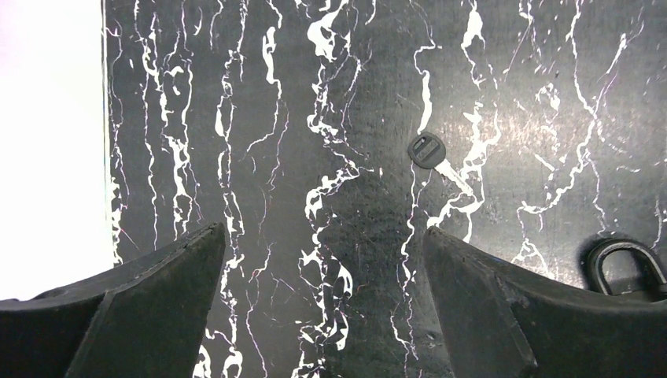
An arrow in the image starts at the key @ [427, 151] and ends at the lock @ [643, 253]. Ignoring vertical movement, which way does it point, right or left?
right
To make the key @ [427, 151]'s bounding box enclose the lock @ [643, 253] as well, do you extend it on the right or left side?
right
